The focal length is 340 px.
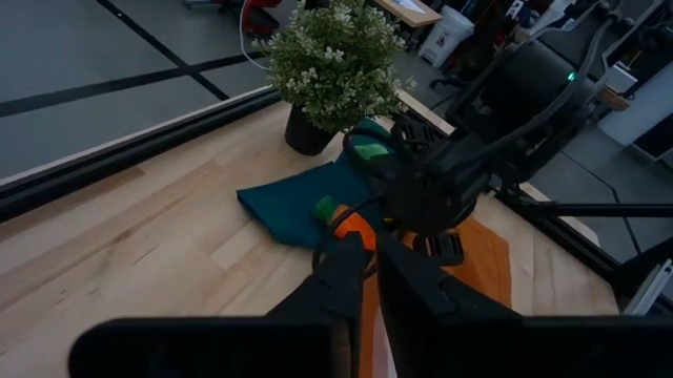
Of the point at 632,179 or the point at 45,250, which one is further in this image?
the point at 632,179

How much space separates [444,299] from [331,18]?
1.281ft

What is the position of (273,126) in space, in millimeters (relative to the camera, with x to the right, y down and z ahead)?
(-102, -103, 533)

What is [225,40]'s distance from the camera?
259.6 centimetres

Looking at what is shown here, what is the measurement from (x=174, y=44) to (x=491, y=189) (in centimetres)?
230.7

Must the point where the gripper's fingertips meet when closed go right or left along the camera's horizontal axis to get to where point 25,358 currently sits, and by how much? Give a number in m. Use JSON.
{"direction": "left", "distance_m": 0.222}

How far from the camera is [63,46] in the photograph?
1.746m

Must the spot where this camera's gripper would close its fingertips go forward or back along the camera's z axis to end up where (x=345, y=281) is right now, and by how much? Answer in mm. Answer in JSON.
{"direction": "back", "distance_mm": 38}

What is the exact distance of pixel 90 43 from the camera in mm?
1858

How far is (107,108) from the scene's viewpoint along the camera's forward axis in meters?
1.599

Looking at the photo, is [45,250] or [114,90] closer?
[45,250]

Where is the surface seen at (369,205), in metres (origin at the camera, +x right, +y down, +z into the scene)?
(0.042, 0.018, 0.465)

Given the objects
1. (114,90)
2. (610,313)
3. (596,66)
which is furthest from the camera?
(114,90)

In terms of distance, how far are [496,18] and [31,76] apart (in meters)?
3.828

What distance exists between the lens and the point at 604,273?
68.3cm

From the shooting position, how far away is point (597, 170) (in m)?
4.084

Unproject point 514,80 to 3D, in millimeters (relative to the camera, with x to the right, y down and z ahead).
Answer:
(135, -86, 259)

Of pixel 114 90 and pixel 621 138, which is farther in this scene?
pixel 621 138

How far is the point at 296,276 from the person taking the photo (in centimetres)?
36.6

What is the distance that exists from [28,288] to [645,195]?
18.757 ft

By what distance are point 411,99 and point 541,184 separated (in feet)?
9.036

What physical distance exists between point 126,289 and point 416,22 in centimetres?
221.0

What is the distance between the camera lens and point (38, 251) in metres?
0.274

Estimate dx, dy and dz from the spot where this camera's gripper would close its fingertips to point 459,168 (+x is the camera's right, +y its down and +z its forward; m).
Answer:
(0.083, -0.038, 0.154)

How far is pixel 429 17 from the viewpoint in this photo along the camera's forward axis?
7.578 ft

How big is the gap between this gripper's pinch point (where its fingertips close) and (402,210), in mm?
216

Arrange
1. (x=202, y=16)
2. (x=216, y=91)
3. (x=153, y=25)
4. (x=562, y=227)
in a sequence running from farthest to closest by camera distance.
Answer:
1. (x=202, y=16)
2. (x=153, y=25)
3. (x=216, y=91)
4. (x=562, y=227)
